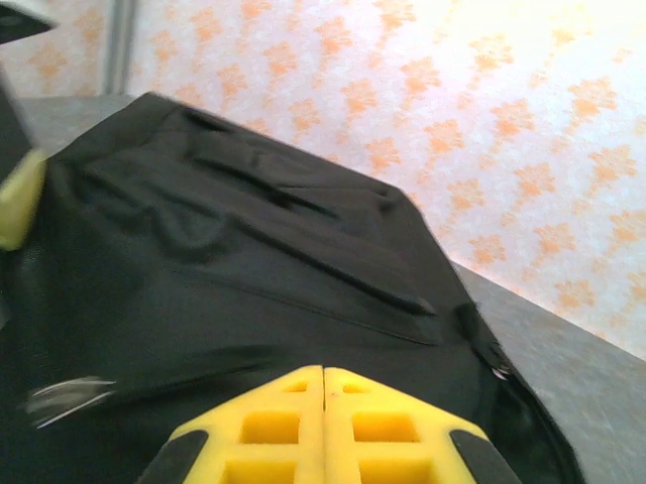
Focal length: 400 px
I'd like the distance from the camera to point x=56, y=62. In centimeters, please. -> 61.4 cm.
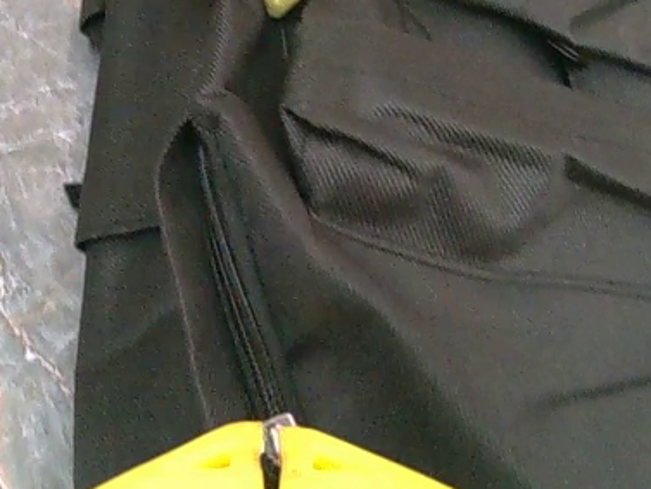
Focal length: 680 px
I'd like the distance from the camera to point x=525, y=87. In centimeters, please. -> 18.0 cm.
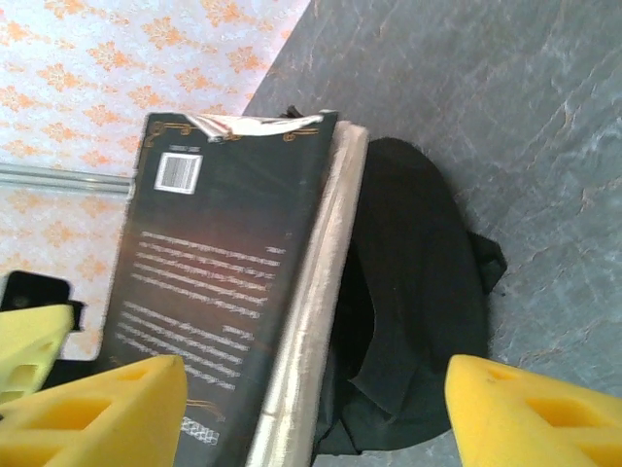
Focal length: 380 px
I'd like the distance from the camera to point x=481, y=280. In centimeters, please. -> 26.9 cm.
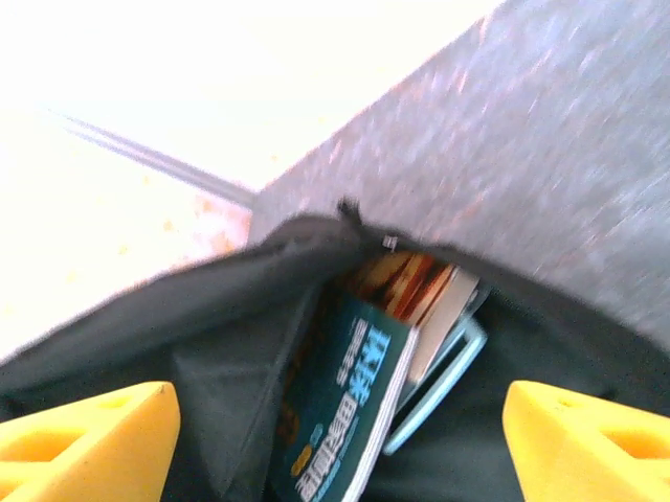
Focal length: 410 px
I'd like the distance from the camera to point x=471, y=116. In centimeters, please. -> 43.8 cm.
